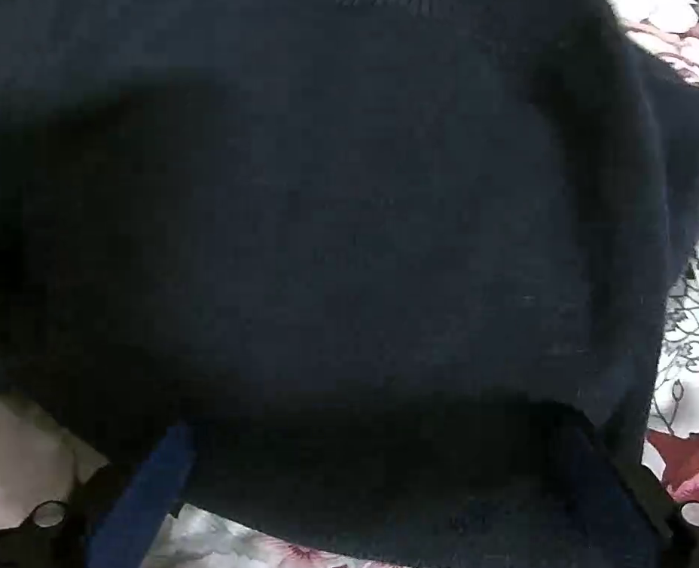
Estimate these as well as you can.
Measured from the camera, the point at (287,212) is 11.6 centimetres away.
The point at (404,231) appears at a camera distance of 11.5 centimetres.
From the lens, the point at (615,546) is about 6.9 centimetres away.
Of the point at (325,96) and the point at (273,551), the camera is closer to the point at (273,551).
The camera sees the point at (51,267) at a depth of 11.7 centimetres.
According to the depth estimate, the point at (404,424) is 10.6 centimetres from the camera.
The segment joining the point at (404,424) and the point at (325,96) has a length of 9.1 centimetres.
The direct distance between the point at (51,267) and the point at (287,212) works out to 7.4 centimetres.
